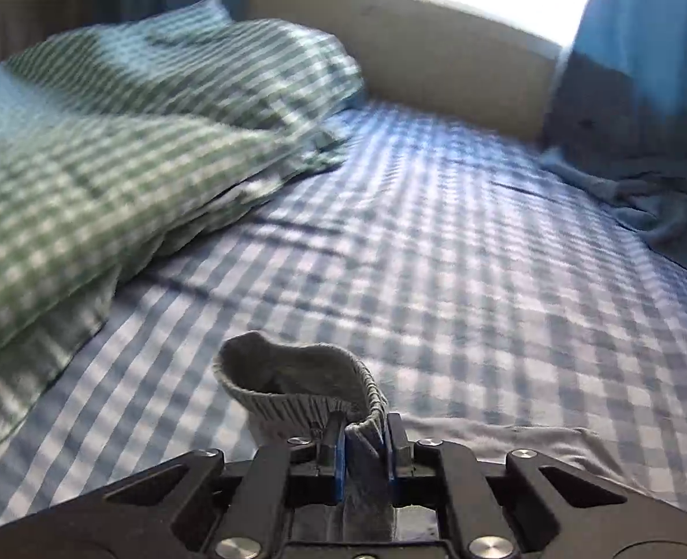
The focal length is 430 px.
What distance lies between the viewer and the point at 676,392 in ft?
1.245

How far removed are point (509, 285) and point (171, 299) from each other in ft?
1.211

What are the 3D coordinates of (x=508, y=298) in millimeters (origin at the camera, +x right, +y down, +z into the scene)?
(184, 20, 462)

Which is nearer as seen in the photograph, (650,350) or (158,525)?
(158,525)

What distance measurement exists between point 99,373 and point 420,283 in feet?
1.072

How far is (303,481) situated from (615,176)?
106.5 centimetres

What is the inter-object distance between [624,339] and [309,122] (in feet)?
1.613

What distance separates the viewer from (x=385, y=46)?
97.1 centimetres

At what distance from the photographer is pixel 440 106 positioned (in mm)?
1024

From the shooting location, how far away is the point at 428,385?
349 millimetres

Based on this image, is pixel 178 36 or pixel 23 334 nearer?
pixel 23 334

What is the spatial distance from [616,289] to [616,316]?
0.249 ft

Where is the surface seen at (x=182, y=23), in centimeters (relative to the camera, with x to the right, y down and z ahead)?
(-29.3, -46.6, 64.4)

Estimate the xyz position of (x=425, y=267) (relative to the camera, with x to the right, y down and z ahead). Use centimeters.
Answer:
(9.2, -1.5, 48.5)

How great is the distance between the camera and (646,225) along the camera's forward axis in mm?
710

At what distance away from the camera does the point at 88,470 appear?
23.8 centimetres

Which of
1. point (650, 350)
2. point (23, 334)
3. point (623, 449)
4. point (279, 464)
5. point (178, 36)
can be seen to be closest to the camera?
point (279, 464)

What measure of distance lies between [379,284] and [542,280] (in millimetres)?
223

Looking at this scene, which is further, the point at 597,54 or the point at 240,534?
the point at 597,54

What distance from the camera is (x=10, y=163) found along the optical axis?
0.313 metres

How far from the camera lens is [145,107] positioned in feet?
1.611

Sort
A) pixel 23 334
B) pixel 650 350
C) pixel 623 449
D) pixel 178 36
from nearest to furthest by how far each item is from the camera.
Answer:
1. pixel 23 334
2. pixel 623 449
3. pixel 650 350
4. pixel 178 36

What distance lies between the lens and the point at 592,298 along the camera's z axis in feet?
1.632
